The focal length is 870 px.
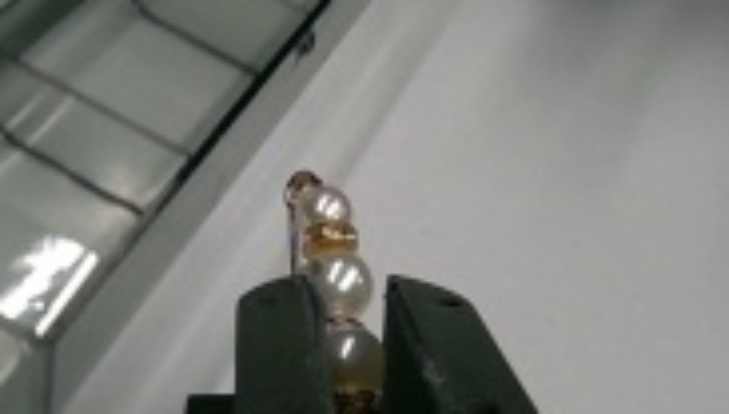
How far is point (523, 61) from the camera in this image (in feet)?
0.910

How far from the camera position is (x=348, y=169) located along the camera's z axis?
22.5 centimetres

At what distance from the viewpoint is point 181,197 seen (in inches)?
5.97

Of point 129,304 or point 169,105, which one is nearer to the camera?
point 129,304

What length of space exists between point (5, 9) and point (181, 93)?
0.049 metres

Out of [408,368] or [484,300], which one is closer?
[408,368]

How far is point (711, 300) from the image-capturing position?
23.7cm

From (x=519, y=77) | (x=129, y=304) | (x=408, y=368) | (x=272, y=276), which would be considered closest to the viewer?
(x=408, y=368)

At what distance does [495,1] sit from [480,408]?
23.6cm

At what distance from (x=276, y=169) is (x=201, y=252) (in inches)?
1.33

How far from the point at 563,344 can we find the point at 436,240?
39 millimetres

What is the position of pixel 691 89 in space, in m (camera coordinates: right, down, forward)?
(0.104, -0.037, 0.296)

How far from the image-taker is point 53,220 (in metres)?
0.186

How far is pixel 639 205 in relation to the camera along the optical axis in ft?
0.825

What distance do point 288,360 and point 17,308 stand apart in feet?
0.356

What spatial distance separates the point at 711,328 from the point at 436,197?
0.078 m

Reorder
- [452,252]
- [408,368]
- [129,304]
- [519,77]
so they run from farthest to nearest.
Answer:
1. [519,77]
2. [452,252]
3. [129,304]
4. [408,368]

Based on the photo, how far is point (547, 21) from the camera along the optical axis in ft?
0.968

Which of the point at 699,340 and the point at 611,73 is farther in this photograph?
the point at 611,73

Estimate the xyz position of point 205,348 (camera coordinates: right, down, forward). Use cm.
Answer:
(-3.4, 3.0, 17.8)

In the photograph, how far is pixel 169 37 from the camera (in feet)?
0.769

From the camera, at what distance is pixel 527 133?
0.256 m

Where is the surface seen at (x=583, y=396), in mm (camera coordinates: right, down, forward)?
(50, 44, 203)
